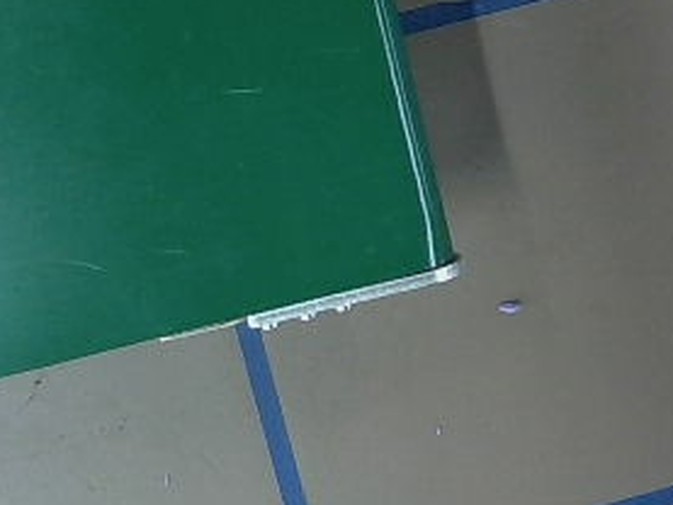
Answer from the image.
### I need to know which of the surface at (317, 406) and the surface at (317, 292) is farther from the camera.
surface at (317, 406)

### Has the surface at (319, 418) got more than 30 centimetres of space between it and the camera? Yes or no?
Yes.

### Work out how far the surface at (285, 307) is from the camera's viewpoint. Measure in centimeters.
41.5

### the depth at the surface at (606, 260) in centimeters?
49.3

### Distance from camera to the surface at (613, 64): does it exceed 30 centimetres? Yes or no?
Yes.

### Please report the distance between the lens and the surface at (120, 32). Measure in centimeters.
39.5

